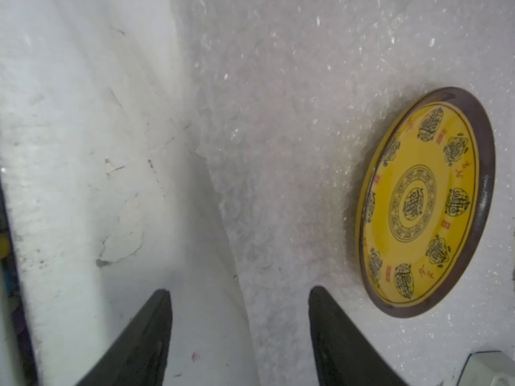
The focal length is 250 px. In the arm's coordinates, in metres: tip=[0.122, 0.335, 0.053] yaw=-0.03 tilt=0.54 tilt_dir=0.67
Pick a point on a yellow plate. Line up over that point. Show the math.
Yellow plate: pixel (427, 188)
Spot straight below the gripper: (207, 258)
Gap right in the image ≈ 0.178 m
Gap up in the image ≈ 0.021 m
Image right, in the arm's axes = (cos(yaw), sin(yaw)) = (cos(-0.03), sin(-0.03)) = (1.000, -0.030)
Image up, in the arm's axes = (-sin(yaw), cos(yaw)) = (0.030, 1.000)
Move = gap right × image right + gap up × image up = 0.178 × (1.000, -0.030) + 0.021 × (0.030, 1.000) = (0.179, 0.016) m
New position = tip + move = (0.122, 0.335) + (0.179, 0.016) = (0.301, 0.351) m
Length of the move = √(0.179² + 0.016²) = 0.180 m
Lined up already (within 0.02 m)? 0.180 ≥ 0.02, so no
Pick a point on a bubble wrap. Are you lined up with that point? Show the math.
Bubble wrap: pixel (323, 34)
Spot straight below the gripper: (207, 258)
Gap right in the image ≈ 0.065 m
Gap up in the image ≈ 0.112 m
Image right, in the arm's axes = (cos(yaw), sin(yaw)) = (cos(-0.03), sin(-0.03)) = (1.000, -0.030)
Image up, in the arm's axes = (-sin(yaw), cos(yaw)) = (0.030, 1.000)
Move = gap right × image right + gap up × image up = 0.065 × (1.000, -0.030) + 0.112 × (0.030, 1.000) = (0.068, 0.110) m
New position = tip + move = (0.122, 0.335) + (0.068, 0.110) = (0.190, 0.445) m
Length of the move = √(0.068² + 0.110²) = 0.129 m
Lined up (within 0.02 m)? 0.129 ≥ 0.02, so no
